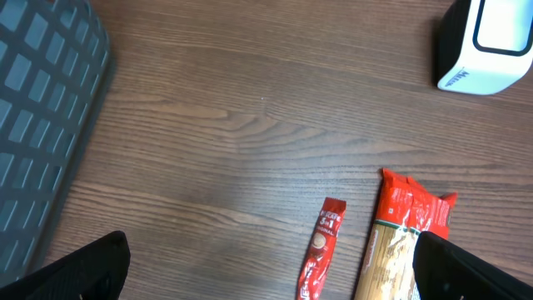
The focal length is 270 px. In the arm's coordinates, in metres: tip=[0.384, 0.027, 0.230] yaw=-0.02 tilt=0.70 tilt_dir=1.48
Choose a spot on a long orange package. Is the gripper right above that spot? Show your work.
Long orange package: pixel (311, 280)
Going straight down, the gripper lands at: (253, 226)
Offset right in the image ≈ 0.067 m
Offset up in the image ≈ -0.058 m
Image right, in the arm's axes = (cos(yaw), sin(yaw)) = (cos(-0.02), sin(-0.02)) = (1.000, -0.020)
Image up, in the arm's axes = (-sin(yaw), cos(yaw)) = (0.020, 1.000)
Move = offset right × image right + offset up × image up = 0.067 × (1.000, -0.020) + (-0.058) × (0.020, 1.000) = (0.066, -0.059) m
Target = tip + move = (0.384, 0.027) + (0.066, -0.059) = (0.450, -0.032) m
Distance to move = √(0.066² + (-0.059)²) = 0.089 m
Lined up (within 0.02 m)? 0.089 ≥ 0.02, so no
